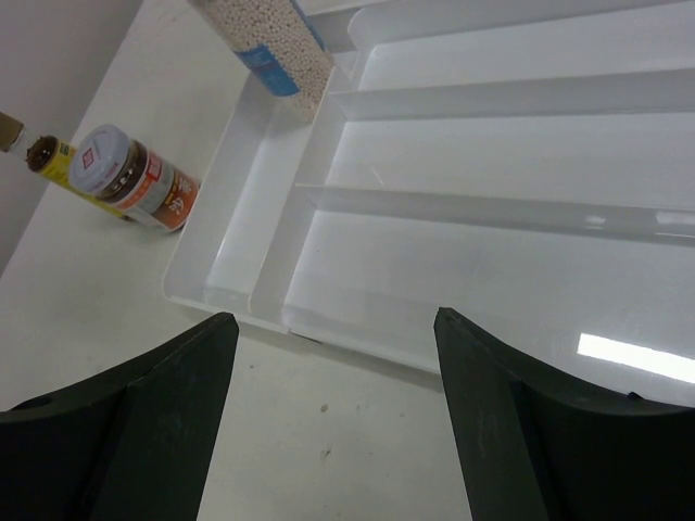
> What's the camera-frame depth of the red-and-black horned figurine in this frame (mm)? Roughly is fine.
There isn't a red-and-black horned figurine in this view.
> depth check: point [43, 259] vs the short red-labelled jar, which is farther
Point [43, 259].
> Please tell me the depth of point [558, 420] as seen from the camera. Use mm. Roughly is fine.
61 millimeters.
